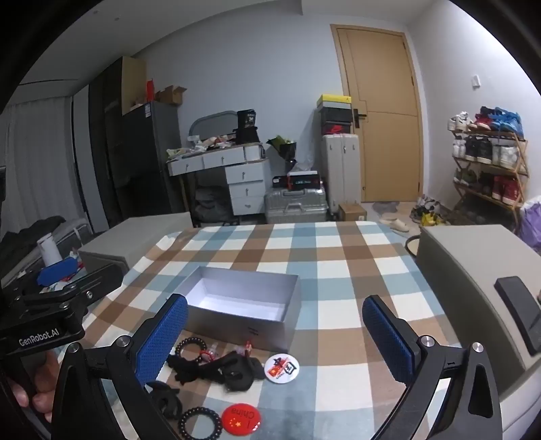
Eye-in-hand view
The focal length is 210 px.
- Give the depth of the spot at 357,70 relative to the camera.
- About 155.3 centimeters
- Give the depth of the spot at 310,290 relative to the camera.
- About 36.0 centimeters
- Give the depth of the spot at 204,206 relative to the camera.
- About 203.5 centimeters
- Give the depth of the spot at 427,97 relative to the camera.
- About 143.8 centimeters
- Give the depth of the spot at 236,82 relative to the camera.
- About 176.8 centimeters
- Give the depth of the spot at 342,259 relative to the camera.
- About 43.6 centimeters
